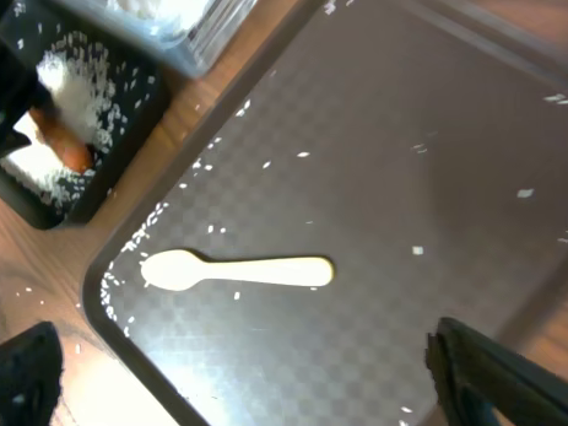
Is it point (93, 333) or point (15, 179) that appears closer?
point (93, 333)

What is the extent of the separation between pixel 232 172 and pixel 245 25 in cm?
14.4

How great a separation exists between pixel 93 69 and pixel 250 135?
0.189m

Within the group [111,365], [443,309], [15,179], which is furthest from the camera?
[15,179]

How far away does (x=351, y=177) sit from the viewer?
337 millimetres

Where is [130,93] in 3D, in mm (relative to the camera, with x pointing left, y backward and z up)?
(153, -380, 119)

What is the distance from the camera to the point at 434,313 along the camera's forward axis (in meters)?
0.313

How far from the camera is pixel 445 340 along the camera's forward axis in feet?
0.289

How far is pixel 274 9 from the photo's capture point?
373 millimetres

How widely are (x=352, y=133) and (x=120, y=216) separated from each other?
22.6cm

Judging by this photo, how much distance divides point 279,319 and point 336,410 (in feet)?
0.261

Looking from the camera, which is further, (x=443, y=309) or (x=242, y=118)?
(x=242, y=118)

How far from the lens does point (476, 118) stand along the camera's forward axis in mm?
330

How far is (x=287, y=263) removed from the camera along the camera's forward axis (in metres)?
0.330

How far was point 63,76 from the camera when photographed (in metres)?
0.396

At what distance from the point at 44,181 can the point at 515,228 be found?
421 millimetres

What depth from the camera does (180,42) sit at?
1.027ft

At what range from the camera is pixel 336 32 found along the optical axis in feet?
1.176

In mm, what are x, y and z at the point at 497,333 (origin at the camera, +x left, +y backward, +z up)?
(-152, -306, -87)

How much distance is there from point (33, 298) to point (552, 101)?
482 mm

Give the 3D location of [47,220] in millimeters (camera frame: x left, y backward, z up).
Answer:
(231, -364, -7)

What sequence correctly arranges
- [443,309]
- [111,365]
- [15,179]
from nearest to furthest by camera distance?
[443,309]
[111,365]
[15,179]

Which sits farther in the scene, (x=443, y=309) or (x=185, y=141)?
(x=185, y=141)
